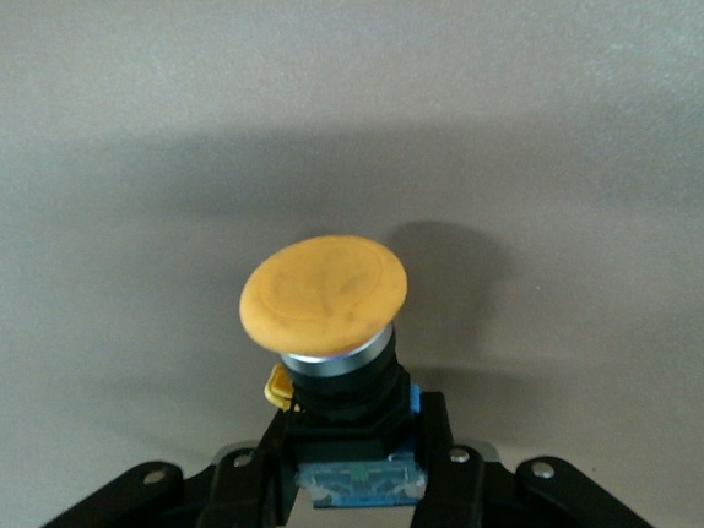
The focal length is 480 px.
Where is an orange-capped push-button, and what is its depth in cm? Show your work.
Pixel: (317, 299)
Edge pixels: (241, 296), (405, 296)
Span in pixels = 405 - 241 = 164 px
Physical span: about 4.0 cm
Distance from the camera = focal length * physical span / span in pixels = 480 * 4.0 / 164 = 11.7 cm
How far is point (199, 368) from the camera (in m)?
0.201
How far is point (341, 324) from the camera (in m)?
0.106
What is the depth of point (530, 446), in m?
0.173
